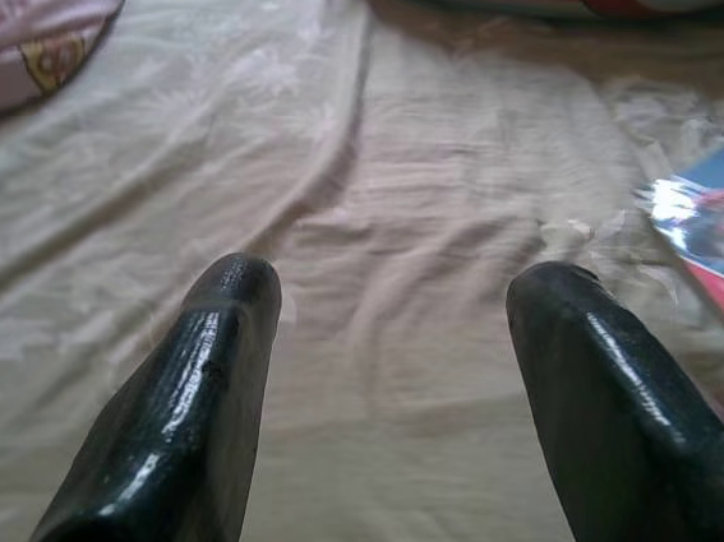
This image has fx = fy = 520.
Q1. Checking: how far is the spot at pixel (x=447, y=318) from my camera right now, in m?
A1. It's 0.348 m away.

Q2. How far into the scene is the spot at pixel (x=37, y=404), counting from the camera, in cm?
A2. The spot at pixel (x=37, y=404) sits about 28.1 cm away.

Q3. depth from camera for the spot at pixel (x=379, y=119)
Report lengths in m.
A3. The camera is 0.498 m from the spot at pixel (x=379, y=119).

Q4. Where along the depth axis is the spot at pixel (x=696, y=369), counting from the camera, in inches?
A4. It's about 13.4 in away.

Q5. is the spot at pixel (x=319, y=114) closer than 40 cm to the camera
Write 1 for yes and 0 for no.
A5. 0

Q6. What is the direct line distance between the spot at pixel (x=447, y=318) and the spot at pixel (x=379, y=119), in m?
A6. Just about 0.237 m.

